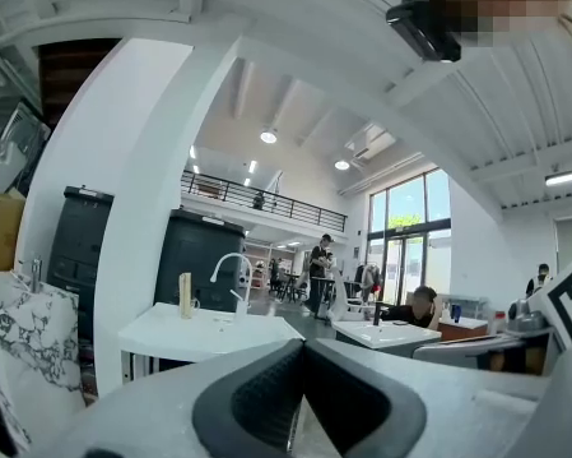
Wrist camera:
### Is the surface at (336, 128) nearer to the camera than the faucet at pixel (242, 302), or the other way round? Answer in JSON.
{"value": "faucet at pixel (242, 302)"}

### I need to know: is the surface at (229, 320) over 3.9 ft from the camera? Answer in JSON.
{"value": false}

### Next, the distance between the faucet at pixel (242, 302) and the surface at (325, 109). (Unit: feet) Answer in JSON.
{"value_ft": 19.2}

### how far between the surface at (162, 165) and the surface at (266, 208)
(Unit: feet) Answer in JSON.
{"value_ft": 18.5}

